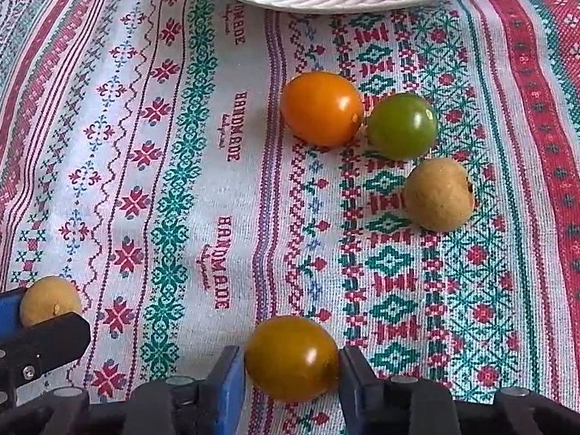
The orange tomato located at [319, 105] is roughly 0.03 metres across.
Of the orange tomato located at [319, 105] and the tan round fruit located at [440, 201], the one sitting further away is the orange tomato.
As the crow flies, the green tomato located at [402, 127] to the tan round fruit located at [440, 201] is 0.04 metres.
